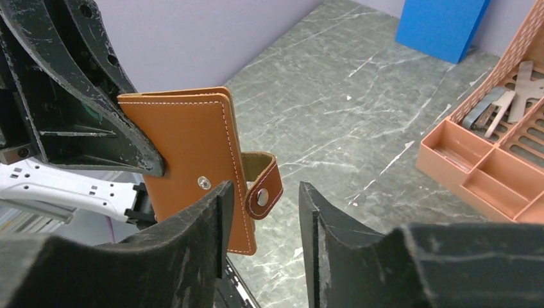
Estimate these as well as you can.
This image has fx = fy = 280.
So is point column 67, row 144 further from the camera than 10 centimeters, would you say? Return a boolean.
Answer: True
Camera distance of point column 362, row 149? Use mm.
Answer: 581 millimeters.
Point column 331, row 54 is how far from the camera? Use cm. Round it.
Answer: 74 centimeters.
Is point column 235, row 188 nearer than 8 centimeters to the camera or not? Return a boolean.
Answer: False
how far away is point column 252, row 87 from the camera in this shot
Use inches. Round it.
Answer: 30 inches.
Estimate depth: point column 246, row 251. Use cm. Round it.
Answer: 17 centimeters.
